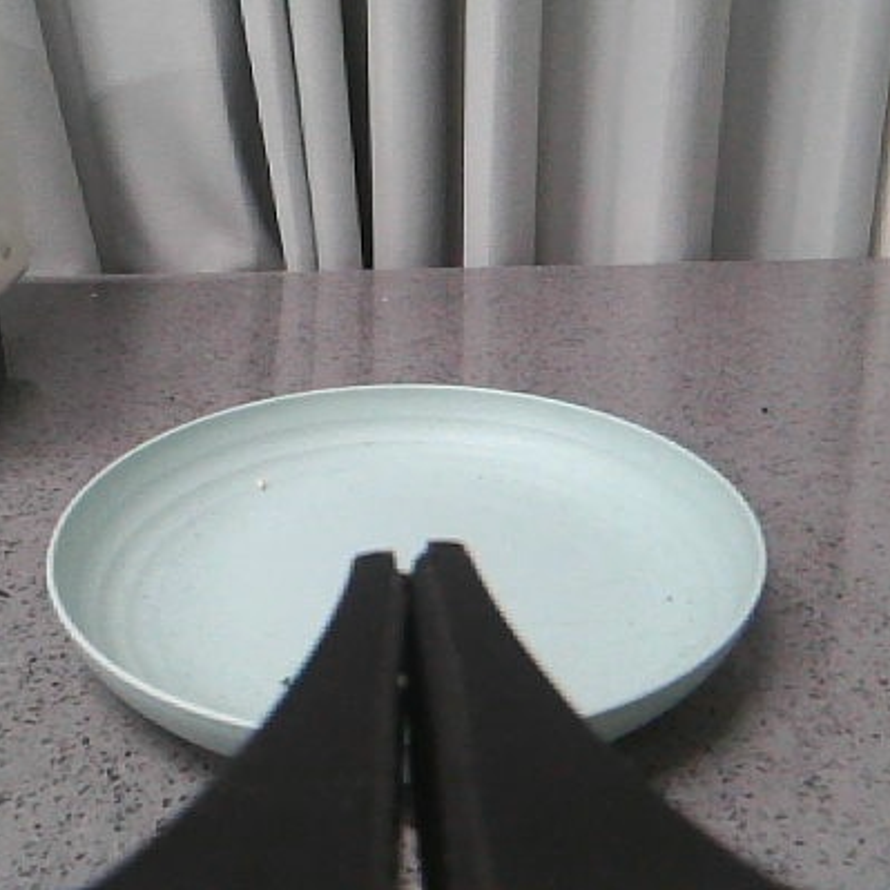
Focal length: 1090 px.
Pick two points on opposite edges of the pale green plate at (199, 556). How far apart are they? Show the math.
Real size ≈ 19.2 cm
Opposite edges: (47, 579), (763, 551)
Apparent size = √((763 − 47)² + (579 − 551)²) = 717 px
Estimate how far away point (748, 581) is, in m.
0.29
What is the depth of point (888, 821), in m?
0.24
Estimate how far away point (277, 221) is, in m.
0.69
